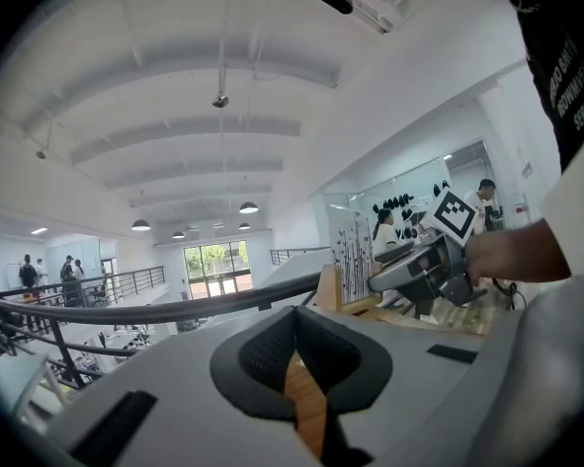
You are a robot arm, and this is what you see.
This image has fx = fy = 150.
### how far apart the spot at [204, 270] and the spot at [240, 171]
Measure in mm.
about 4375 millimetres

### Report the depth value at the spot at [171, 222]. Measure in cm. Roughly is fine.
about 535 centimetres

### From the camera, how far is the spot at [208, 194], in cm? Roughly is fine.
about 477 centimetres

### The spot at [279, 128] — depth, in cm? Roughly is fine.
about 286 centimetres

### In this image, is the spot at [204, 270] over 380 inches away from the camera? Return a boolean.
false

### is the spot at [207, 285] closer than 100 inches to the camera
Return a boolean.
false

